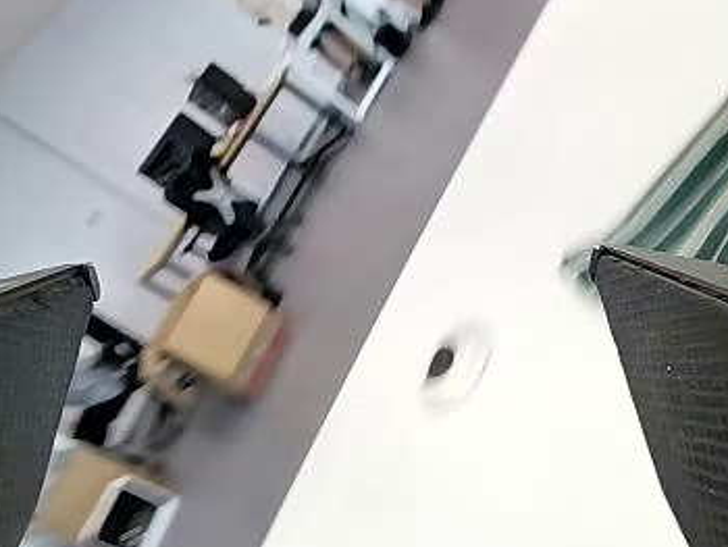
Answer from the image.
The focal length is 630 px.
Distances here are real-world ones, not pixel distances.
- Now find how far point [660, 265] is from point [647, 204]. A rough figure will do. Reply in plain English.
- Roughly 311 mm.
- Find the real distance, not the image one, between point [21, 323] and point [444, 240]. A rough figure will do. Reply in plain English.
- approx 518 mm
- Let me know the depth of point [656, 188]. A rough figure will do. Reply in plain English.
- About 375 mm from the camera.
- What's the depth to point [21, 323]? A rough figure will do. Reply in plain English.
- Roughly 76 mm from the viewpoint.
